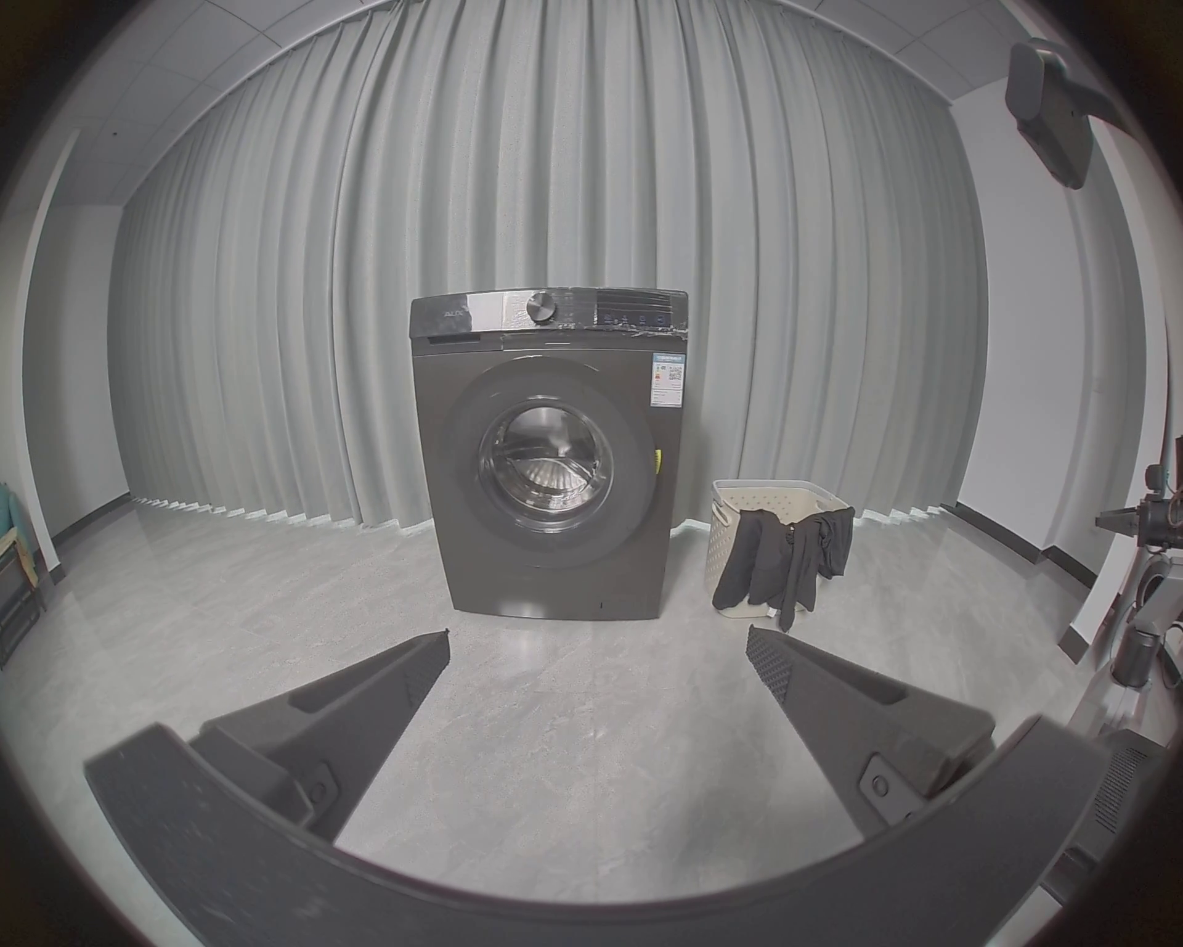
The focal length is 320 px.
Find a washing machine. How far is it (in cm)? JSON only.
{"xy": [548, 396], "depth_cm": 64.0}
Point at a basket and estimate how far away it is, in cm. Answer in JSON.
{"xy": [795, 501], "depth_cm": 96.3}
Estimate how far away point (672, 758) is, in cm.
48.3
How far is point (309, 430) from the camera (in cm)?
118.9
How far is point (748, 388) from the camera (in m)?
1.139
